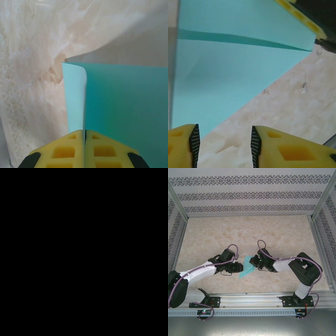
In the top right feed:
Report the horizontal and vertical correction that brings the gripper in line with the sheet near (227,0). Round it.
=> 0 in to the right and 2 in up
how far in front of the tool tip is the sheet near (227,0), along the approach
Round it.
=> 3 in
